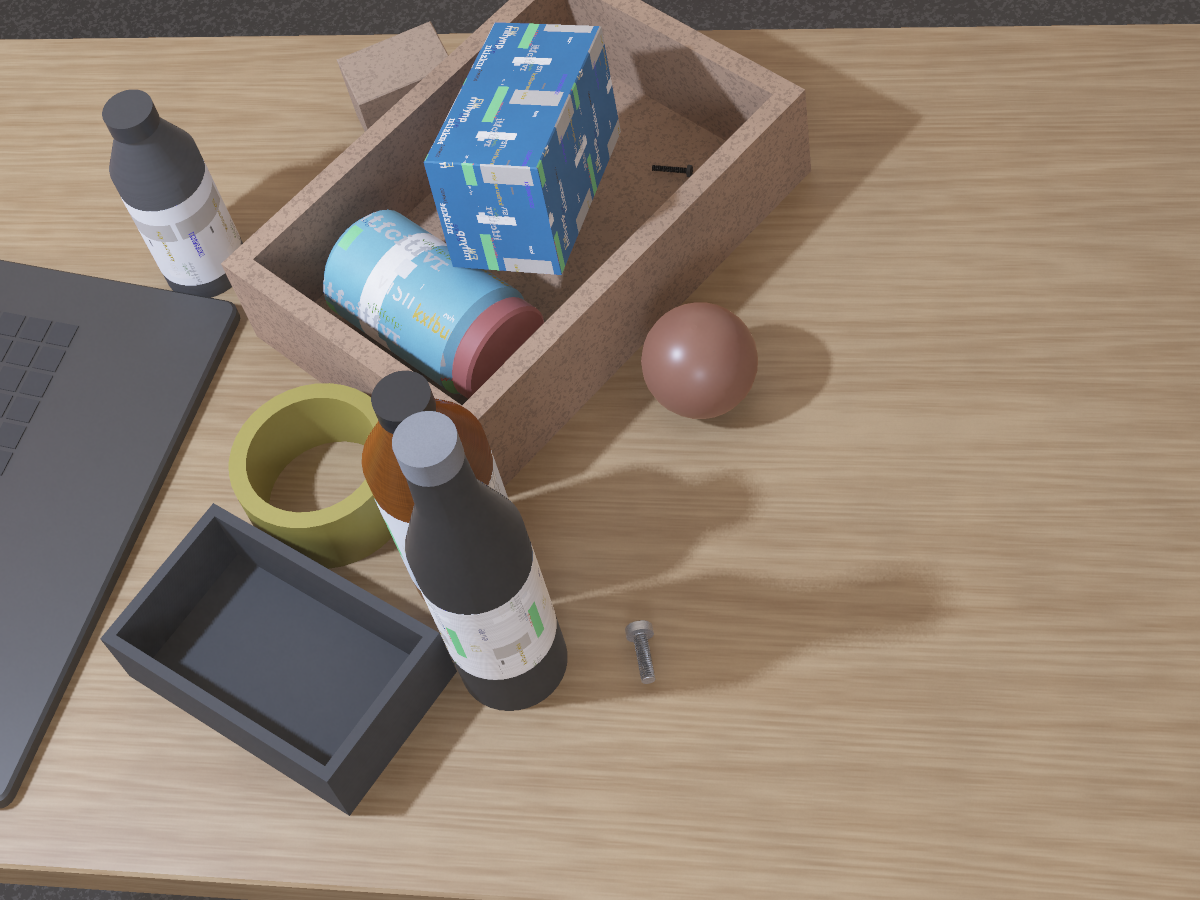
- If you stretched a string from the spot at pixel (393, 557) straight to the bolt at (674, 169), how long would it be, in mm?
- approximately 310 mm
- From the camera, how far is the bottle at (477, 571), in mm?
- approximately 946 mm
- Distance from camera to the spot at pixel (319, 53) minus distance to the spot at pixel (572, 629): what is it, in mm?
- approximately 258 mm
- I need to know if the bolt at (674, 169) is closer than 870 mm to the camera.
- nope
- what depth is the spot at pixel (389, 290) at
In mm, please.
- approximately 1144 mm
- Say the depth of the spot at pixel (614, 152). In mm, please.
- approximately 1262 mm
- At what distance from the camera does the spot at pixel (1078, 350) appear, in mm?
- approximately 1140 mm
- How far from the camera would you say the spot at pixel (280, 531) is, in mm?
- approximately 1101 mm
